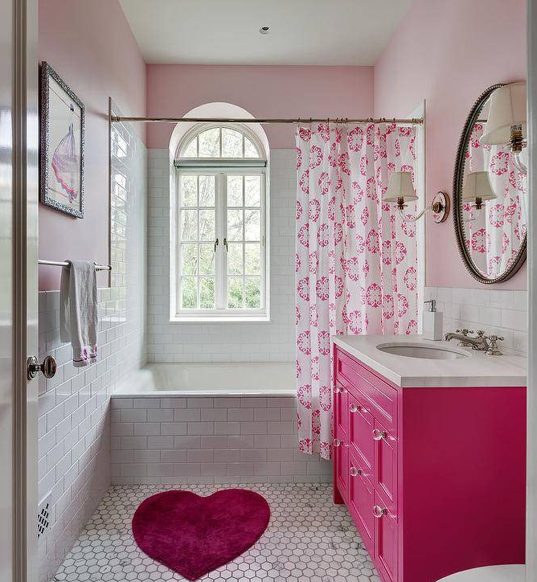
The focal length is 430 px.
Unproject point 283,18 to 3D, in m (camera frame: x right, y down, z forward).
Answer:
(0.10, -1.77, 2.80)

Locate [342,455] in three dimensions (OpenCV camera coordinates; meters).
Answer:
(0.37, 0.81, 2.12)

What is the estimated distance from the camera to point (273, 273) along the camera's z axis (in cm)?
352

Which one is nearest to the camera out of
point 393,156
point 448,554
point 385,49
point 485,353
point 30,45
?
point 30,45

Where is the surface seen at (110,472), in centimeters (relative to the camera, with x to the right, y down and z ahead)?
(-92, 105, 249)

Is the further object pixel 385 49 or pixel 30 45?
pixel 385 49

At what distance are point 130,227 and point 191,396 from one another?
4.16ft

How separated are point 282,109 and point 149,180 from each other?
1.22 meters

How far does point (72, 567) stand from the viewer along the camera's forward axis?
5.93ft

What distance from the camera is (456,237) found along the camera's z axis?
2.03 metres

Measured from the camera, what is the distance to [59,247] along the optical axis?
1854mm

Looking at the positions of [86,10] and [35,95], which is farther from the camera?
[86,10]

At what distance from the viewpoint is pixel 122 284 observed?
2.81 m

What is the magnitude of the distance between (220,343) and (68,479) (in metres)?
1.75

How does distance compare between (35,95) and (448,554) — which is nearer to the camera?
(35,95)

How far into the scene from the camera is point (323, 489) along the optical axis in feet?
8.04

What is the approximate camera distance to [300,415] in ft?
8.04

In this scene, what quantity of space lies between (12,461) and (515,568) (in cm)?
116

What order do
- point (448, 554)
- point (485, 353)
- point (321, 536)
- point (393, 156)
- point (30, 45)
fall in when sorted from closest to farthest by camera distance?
point (30, 45), point (448, 554), point (485, 353), point (321, 536), point (393, 156)

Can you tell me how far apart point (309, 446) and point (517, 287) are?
4.64 ft

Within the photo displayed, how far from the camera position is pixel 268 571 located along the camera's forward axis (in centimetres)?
177

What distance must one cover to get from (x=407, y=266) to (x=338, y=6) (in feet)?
5.55

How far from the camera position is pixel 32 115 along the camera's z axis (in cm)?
107
